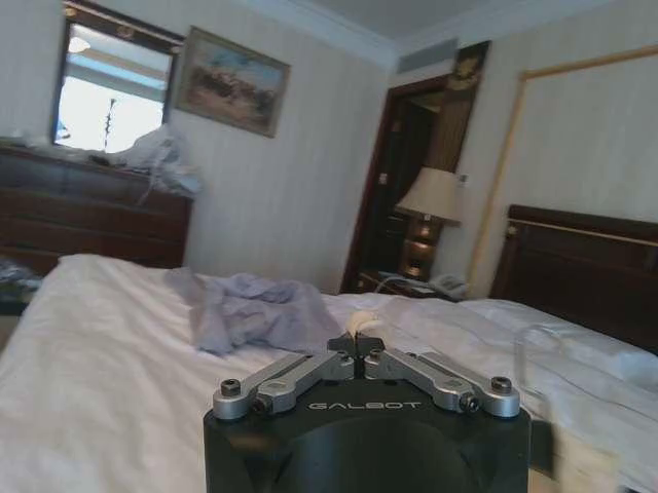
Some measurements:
- Where along the depth axis is the point at <345, 107>, counting from the camera?
Options: 7.38 metres | 3.61 metres
- 3.61 metres
- What's the depth of the point at <222, 57> in this frame?
Options: 1.90 metres | 3.07 metres
- 3.07 metres
- Checking: how far is the point at <36, 222> from my camera right now?
Options: 10.84 metres | 1.12 metres | 2.39 metres | 5.09 metres
- 2.39 metres
- From the camera, how far is the point at <254, 249>?
Options: 5.07 metres | 10.44 metres | 3.53 metres | 7.28 metres
- 3.53 metres
- Does the camera see the point at <387, 188> from a shorter distance than the point at <110, 223>?
Options: Yes | No
- No
